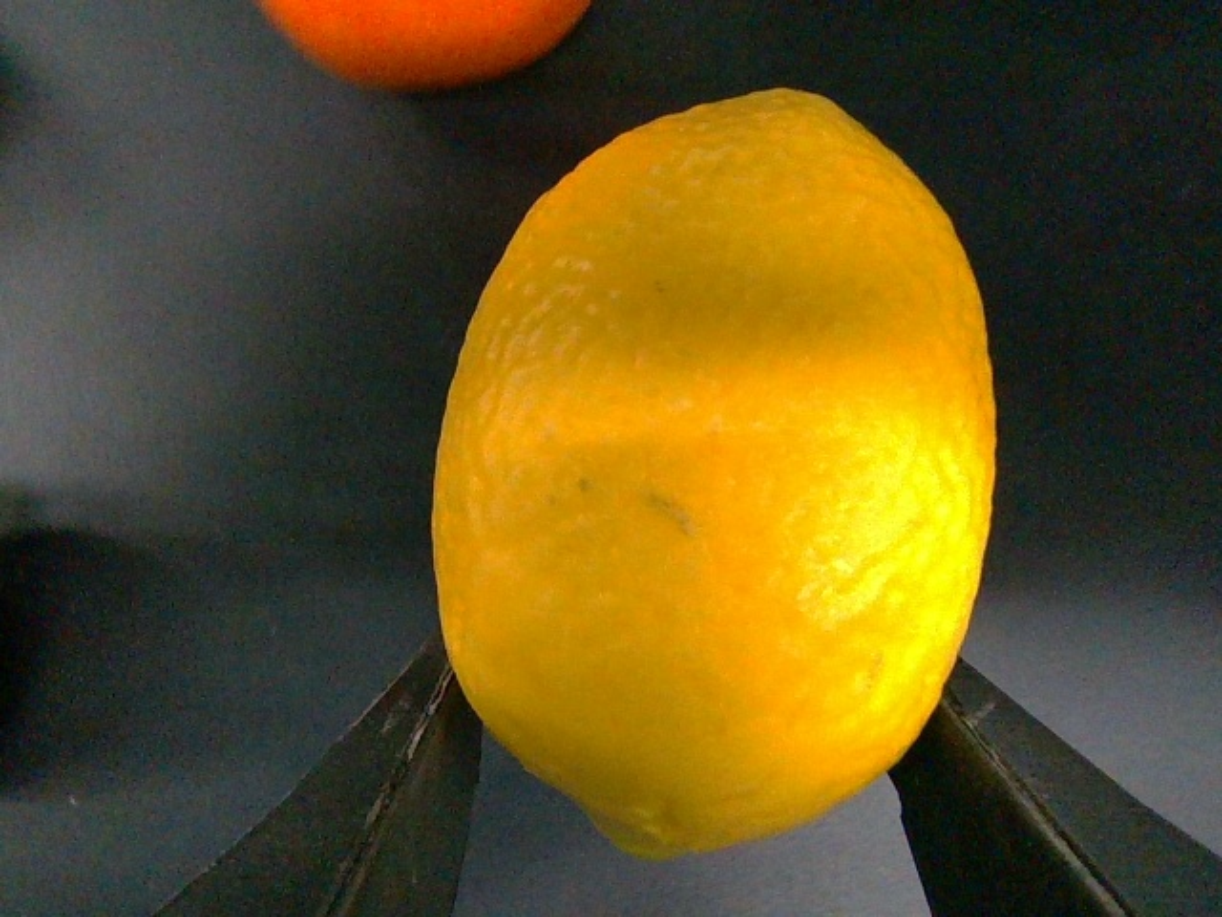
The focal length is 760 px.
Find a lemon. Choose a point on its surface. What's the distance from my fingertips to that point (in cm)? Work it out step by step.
Where the fingertips would meet: pixel (671, 638), depth ≈ 10.0 cm
Lemon: pixel (715, 486), depth ≈ 6.2 cm
Ahead = object depth - fingertip depth = 6.2 - 10.0 = -3.8 cm
Right of the fingertips ≈ 0.1 cm
Down from the fingertips ≈ -2.1 cm
Distance = sqrt(ahead^2 + right^2 + down^2) = sqrt((-3.8)^2 + 0.1^2 + (-2.1)^2) = 4.3 cm
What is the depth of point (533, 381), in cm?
6.8
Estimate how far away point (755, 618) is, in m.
0.061
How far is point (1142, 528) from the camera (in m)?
0.196
